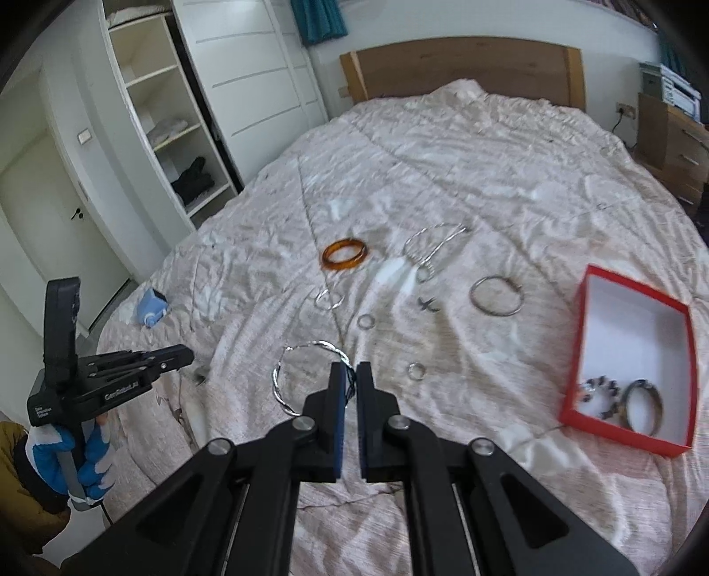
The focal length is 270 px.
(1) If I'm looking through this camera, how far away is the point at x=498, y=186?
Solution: 48.3 cm.
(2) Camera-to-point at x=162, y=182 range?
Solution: 84.7 cm.
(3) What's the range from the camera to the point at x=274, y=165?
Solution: 99.7 cm.
